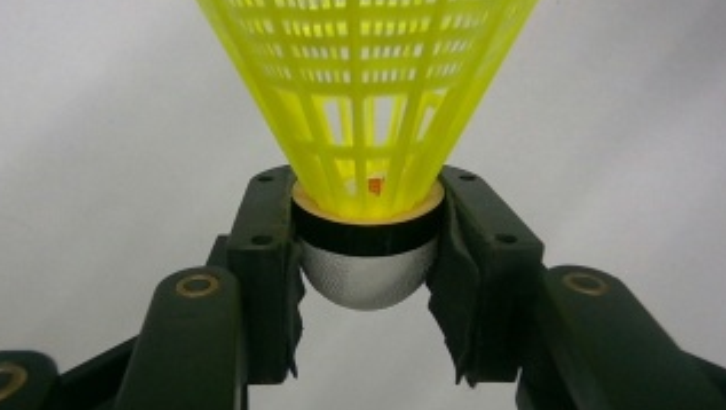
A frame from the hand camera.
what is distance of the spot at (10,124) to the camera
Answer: The depth is 18.6 cm.
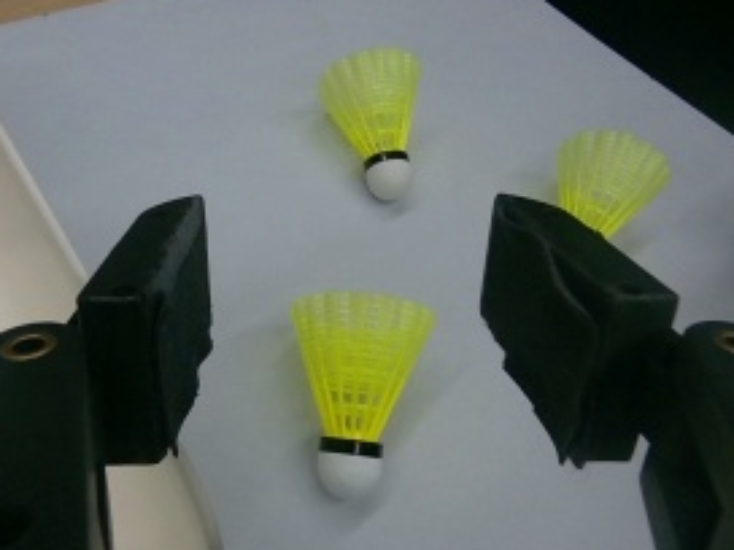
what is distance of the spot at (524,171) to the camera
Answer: The depth is 40.7 cm.
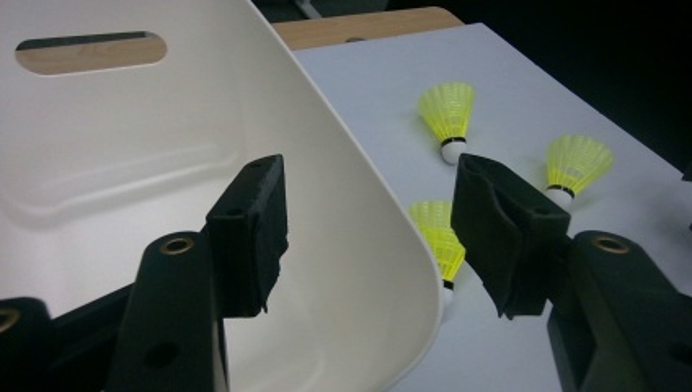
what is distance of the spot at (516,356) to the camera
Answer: The depth is 27.4 cm.
